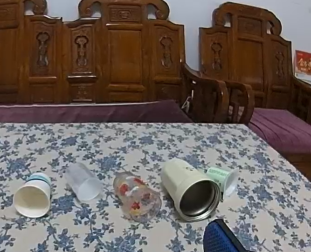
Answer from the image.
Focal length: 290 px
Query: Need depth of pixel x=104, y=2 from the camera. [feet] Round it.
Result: 5 ft
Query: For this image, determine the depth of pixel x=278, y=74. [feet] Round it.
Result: 6 ft
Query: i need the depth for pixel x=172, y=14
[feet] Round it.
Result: 5 ft
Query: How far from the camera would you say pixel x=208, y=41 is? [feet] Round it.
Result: 6 ft
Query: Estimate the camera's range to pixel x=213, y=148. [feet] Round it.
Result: 3 ft
